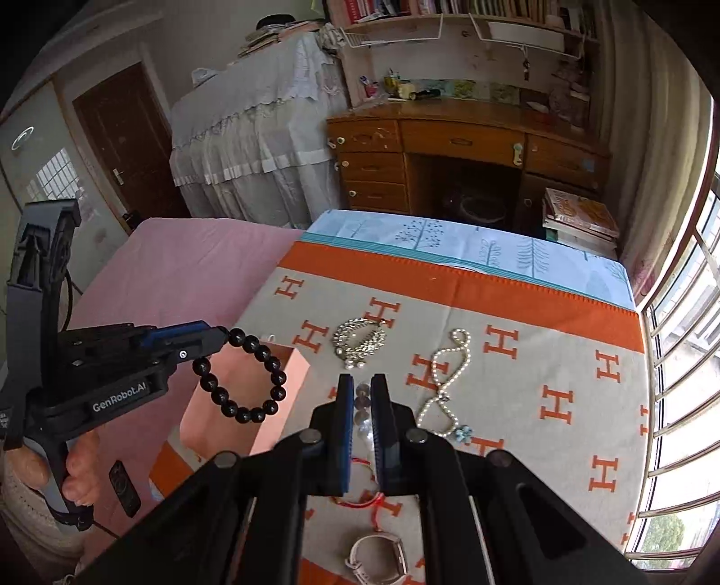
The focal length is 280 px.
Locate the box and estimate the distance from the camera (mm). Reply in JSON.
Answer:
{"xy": [209, 424], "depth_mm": 328}

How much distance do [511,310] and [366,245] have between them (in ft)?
0.902

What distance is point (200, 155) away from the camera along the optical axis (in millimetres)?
1392

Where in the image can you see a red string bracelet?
(360,495)

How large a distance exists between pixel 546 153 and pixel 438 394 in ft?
3.105

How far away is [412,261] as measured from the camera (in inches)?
17.45

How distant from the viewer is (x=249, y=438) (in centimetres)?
30.7

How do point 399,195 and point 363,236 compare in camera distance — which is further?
point 399,195

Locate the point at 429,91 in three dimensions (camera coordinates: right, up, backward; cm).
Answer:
(35.3, 112.1, -104.7)

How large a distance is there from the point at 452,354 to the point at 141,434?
710 millimetres

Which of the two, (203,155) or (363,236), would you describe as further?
(203,155)

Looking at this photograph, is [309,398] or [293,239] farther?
[293,239]

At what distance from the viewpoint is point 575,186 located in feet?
2.325

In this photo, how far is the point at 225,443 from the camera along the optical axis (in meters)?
0.308

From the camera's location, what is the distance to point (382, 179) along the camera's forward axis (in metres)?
1.157

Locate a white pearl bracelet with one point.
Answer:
(362,412)

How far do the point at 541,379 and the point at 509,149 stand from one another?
2.885 feet

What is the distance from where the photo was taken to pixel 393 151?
101.4 cm

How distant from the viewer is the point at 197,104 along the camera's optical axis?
4.111 feet

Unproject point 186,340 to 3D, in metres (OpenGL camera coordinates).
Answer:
(-0.116, -0.020, -0.156)

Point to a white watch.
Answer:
(378, 558)
